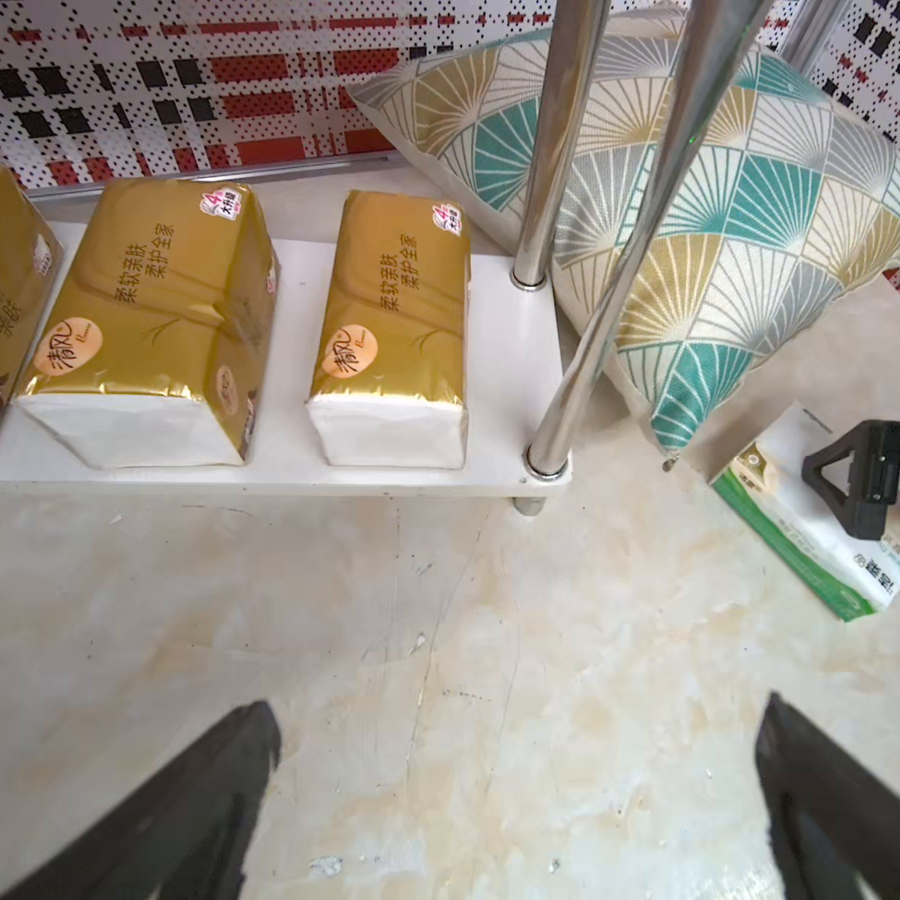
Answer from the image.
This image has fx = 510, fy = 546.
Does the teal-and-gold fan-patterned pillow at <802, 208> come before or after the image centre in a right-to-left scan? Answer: Before
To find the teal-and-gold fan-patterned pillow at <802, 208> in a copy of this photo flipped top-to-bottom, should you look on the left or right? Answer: Right
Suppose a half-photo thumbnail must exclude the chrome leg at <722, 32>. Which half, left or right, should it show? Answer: Left
